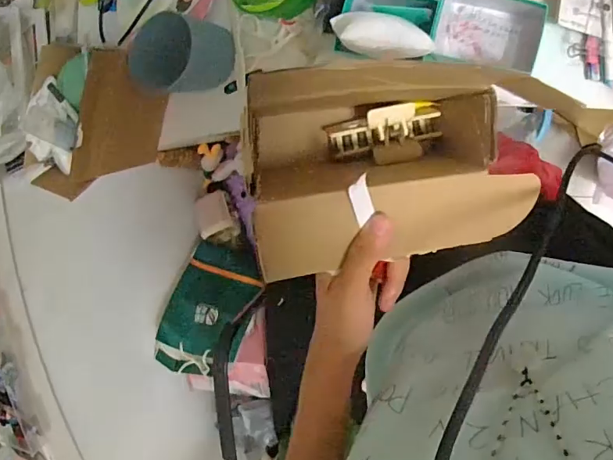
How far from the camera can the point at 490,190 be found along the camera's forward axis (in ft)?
0.993

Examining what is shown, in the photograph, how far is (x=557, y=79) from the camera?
0.461 metres

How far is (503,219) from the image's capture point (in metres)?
0.306

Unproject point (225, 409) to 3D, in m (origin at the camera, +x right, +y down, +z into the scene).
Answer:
(-0.172, 0.330, 0.882)

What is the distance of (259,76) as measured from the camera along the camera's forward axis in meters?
0.271

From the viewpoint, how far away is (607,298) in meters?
0.335

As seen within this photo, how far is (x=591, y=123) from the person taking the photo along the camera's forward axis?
84.6 centimetres

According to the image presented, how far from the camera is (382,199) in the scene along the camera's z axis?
0.311 metres

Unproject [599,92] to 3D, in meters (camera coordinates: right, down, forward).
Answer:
(0.298, -0.163, 0.435)

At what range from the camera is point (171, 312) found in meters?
1.102

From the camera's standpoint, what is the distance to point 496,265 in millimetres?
386
